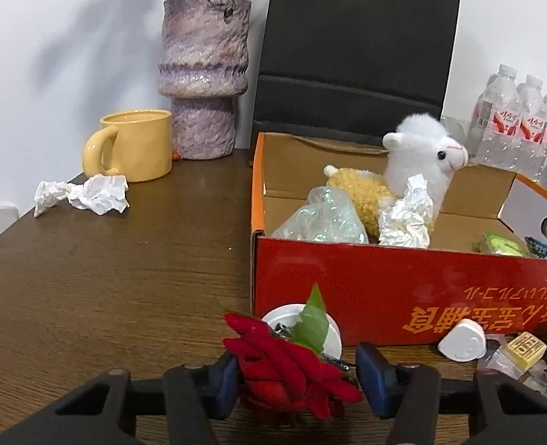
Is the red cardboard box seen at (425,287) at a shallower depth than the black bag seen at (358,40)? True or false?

true

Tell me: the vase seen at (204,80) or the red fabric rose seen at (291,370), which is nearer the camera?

the red fabric rose

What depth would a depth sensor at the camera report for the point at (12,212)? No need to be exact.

approximately 694 millimetres

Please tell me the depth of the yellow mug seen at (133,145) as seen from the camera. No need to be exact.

approximately 398 millimetres

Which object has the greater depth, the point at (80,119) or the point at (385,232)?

the point at (80,119)

